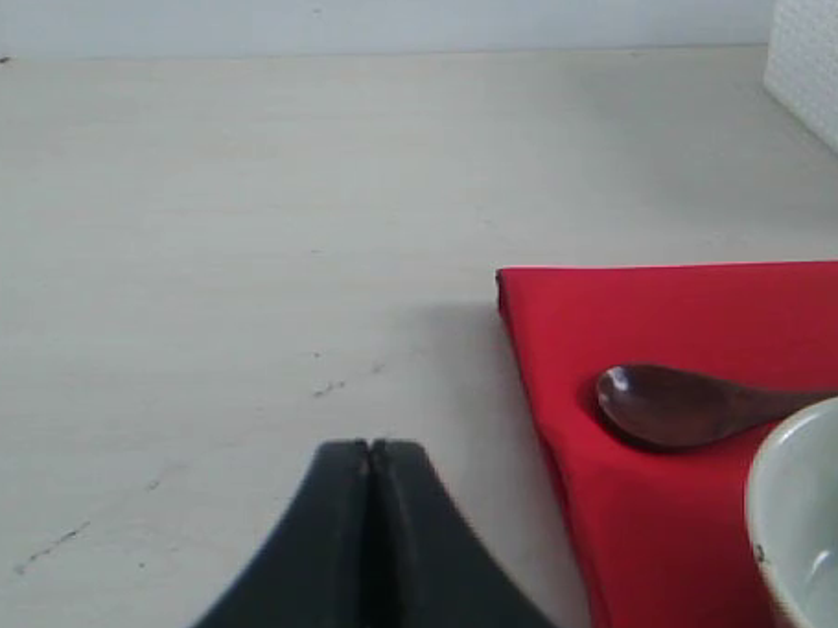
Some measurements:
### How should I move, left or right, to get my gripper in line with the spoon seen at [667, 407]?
It's right for the spoon seen at [667, 407].

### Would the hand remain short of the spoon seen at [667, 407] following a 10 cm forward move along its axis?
Yes

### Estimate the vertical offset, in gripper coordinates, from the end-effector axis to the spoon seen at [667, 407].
It's 10.2 cm down.

